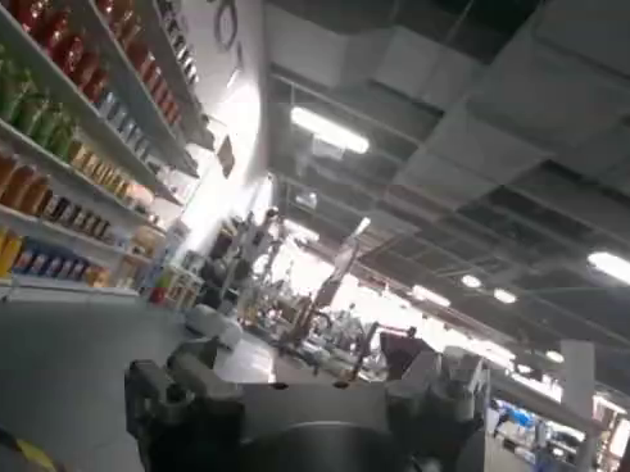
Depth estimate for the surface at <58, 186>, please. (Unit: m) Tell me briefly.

The surface at <58, 186> sits 2.306m from the camera.

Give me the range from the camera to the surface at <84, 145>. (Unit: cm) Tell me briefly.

The estimated depth of the surface at <84, 145> from the camera is 238.9cm.

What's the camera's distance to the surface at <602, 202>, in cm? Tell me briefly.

The distance between the lens and the surface at <602, 202> is 461.0cm.

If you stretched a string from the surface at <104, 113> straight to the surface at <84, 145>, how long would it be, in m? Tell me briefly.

The distance separating the surface at <104, 113> and the surface at <84, 145> is roughly 0.231m.

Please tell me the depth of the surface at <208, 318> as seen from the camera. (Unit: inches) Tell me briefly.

The depth of the surface at <208, 318> is 168.2in.

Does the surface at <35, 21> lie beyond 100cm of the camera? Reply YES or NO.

YES

